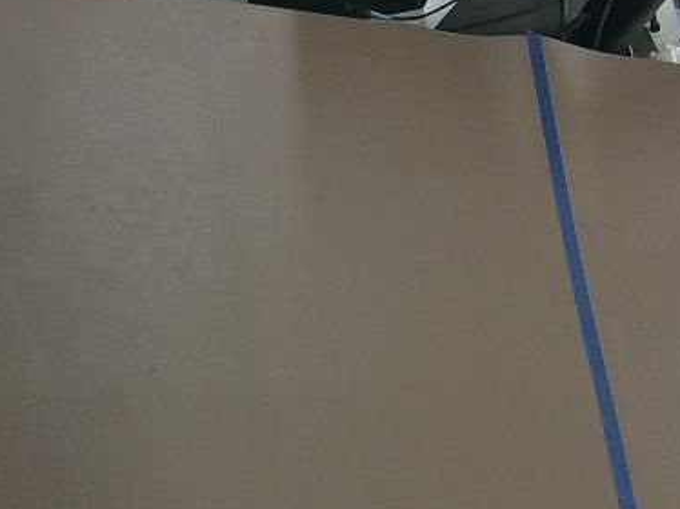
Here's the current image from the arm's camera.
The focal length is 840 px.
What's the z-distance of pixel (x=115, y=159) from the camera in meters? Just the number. 0.442
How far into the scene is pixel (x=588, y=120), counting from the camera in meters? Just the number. 0.529
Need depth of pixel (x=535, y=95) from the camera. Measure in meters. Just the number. 0.525
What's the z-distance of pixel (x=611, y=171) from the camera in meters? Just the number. 0.520
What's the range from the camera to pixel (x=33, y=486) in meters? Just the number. 0.381
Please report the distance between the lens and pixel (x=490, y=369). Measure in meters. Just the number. 0.455
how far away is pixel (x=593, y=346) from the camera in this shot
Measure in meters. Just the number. 0.476
